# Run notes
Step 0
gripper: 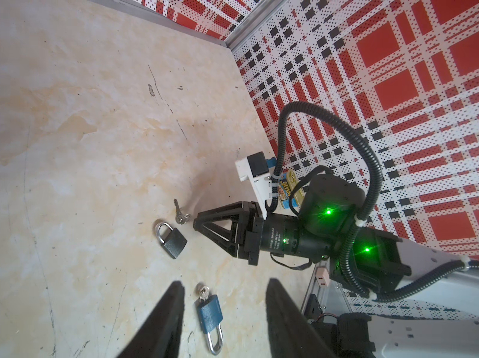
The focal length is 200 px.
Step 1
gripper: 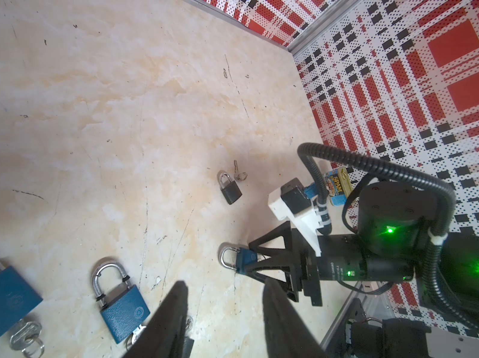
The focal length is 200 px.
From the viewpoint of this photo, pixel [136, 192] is 10 inches away.
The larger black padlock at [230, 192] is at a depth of 13 inches.
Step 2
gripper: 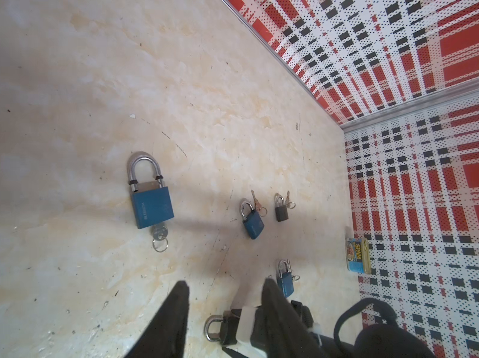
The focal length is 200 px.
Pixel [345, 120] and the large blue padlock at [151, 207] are 35 inches apart.
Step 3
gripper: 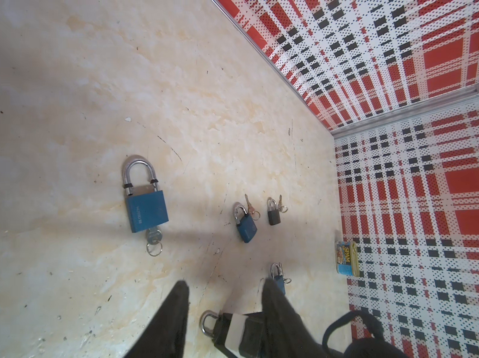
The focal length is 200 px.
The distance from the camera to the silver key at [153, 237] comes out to 9 inches.
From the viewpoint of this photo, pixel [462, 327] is 24 inches away.
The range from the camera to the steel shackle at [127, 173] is 9 inches.
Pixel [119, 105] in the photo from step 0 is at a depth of 12 inches.
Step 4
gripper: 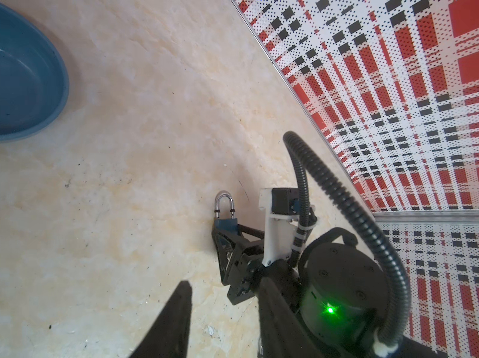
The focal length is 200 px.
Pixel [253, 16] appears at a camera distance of 20 inches.
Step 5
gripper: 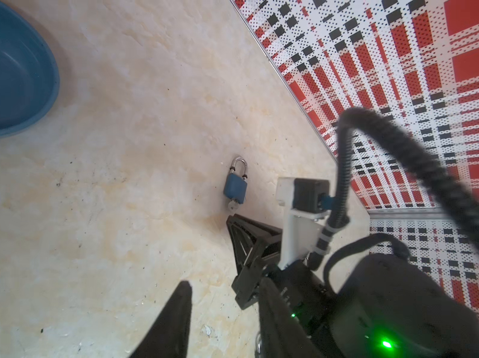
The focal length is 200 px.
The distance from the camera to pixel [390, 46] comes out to 19 inches.
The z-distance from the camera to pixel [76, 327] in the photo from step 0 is 8 inches.
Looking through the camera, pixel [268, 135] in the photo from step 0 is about 29 inches away.
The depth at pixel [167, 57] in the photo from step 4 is 12 inches.
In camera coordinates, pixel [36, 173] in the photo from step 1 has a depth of 7 inches.
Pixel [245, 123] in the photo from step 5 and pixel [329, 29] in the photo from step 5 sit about 12 inches from each other.
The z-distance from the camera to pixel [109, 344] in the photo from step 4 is 9 inches.
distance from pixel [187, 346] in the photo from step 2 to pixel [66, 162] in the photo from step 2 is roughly 10 inches
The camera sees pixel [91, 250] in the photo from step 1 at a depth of 8 inches.
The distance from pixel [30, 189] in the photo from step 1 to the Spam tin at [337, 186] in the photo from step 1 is 25 inches.
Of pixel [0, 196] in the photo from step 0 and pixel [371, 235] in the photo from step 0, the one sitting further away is pixel [371, 235] in the photo from step 0.
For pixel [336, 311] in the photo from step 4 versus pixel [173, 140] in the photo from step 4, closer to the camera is pixel [336, 311] in the photo from step 4.
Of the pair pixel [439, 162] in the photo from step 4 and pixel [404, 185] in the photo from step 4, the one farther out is pixel [404, 185] in the photo from step 4.
